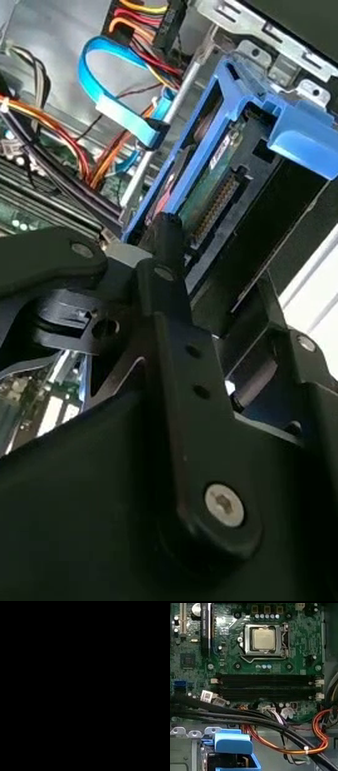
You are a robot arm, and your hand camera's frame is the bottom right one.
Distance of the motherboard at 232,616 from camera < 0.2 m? No.
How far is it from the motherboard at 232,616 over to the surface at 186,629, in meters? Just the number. 0.070
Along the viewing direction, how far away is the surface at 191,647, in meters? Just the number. 0.430
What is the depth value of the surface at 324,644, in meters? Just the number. 0.477
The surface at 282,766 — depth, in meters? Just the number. 0.445
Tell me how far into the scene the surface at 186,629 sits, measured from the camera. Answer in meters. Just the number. 0.424
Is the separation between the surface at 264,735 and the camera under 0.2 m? No.
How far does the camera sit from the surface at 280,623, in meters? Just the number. 0.460
